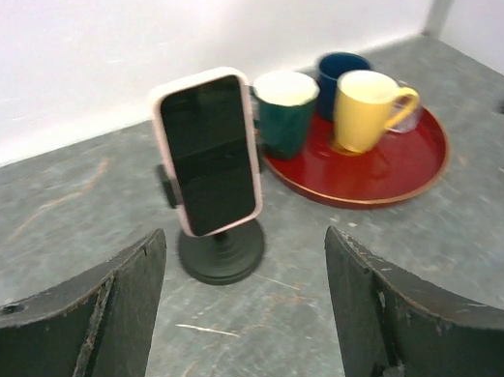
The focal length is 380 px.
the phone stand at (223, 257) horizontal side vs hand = Left
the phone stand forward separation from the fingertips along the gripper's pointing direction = 14.9 cm
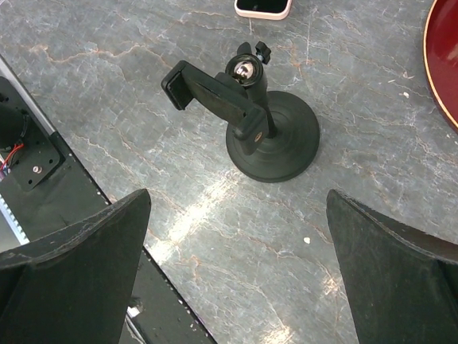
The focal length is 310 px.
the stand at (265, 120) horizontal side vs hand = Right
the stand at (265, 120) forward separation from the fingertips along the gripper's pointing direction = 6.0 cm
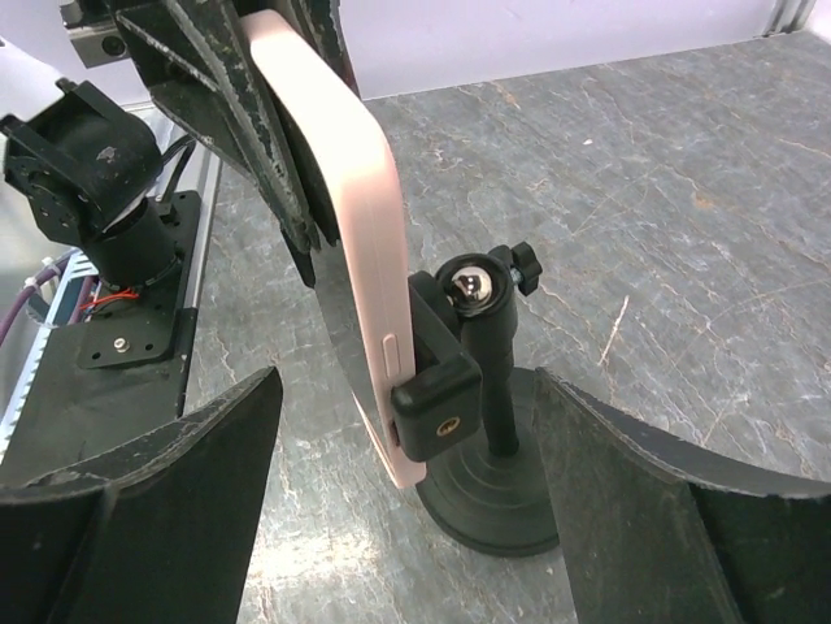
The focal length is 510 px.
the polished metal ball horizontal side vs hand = Right
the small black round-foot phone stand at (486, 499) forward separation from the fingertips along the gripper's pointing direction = 2.2 cm
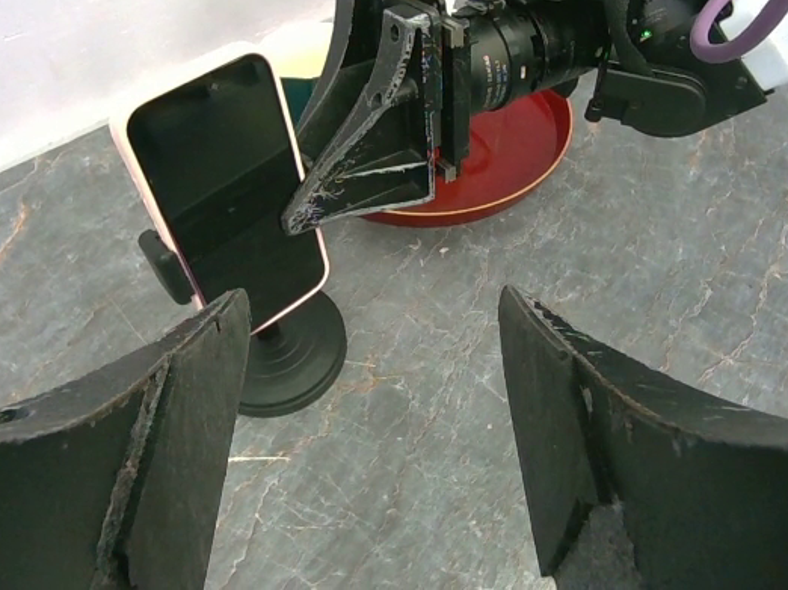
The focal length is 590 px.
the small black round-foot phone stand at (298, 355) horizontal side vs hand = Left
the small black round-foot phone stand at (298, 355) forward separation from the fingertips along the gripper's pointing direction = 12.2 cm
